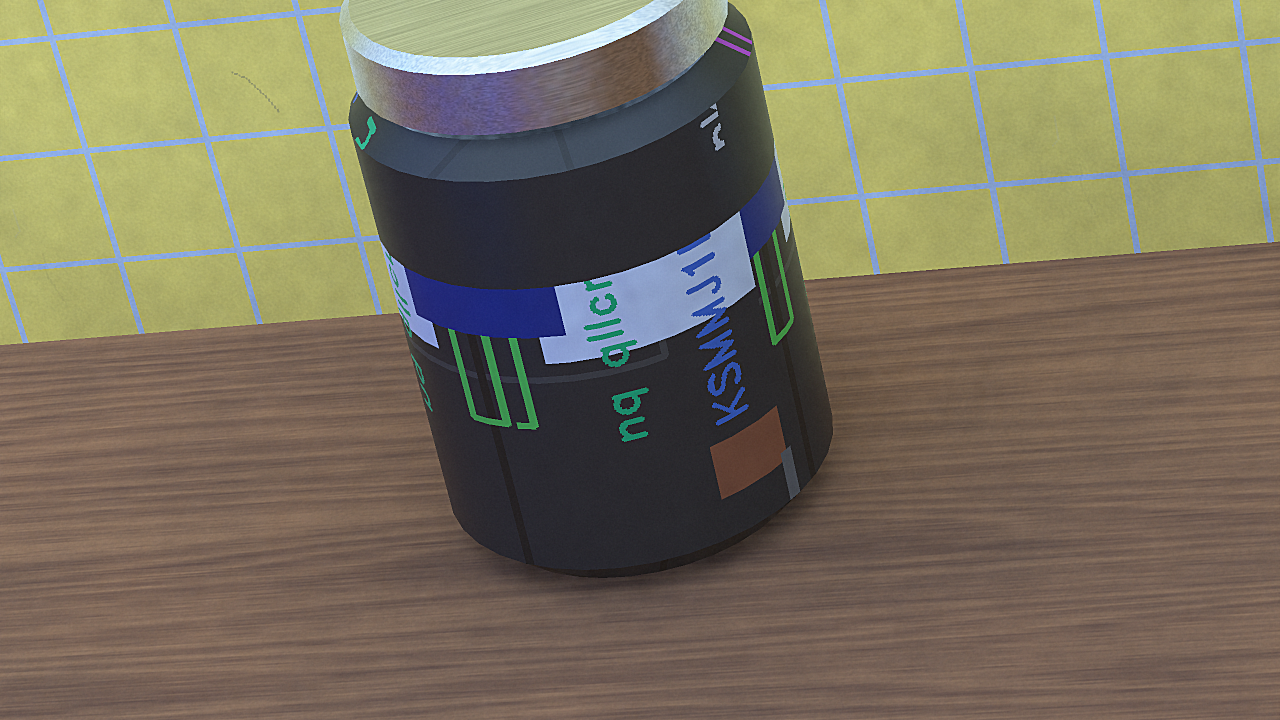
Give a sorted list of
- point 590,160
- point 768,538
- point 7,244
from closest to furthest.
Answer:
point 590,160
point 768,538
point 7,244

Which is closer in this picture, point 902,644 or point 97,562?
point 902,644

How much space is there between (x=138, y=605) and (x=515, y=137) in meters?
0.12

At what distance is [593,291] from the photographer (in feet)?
2.27

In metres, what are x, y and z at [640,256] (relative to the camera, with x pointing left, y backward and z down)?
(0.000, -0.691, -0.017)

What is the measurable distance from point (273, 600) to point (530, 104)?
11.5 cm

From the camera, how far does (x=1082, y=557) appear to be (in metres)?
0.71

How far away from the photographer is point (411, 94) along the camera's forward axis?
68.4 centimetres

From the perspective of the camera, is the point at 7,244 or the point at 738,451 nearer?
the point at 738,451

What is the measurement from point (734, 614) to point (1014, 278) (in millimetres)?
107

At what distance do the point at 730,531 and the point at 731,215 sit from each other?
2.23 inches

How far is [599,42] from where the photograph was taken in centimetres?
67.5

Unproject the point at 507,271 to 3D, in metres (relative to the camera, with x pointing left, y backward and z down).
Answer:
(0.021, -0.691, -0.014)

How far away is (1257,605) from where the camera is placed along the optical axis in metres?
0.69

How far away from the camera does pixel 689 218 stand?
69.2cm

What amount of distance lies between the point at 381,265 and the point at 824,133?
0.11 meters

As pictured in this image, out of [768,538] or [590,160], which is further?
[768,538]

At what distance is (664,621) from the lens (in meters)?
0.71

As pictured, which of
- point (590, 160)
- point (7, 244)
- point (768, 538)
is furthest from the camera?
point (7, 244)

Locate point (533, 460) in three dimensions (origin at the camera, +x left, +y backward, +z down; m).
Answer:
(0.018, -0.712, 0.017)

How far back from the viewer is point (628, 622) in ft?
2.35

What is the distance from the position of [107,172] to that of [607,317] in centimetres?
30.9

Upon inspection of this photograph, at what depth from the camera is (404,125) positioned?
2.261ft
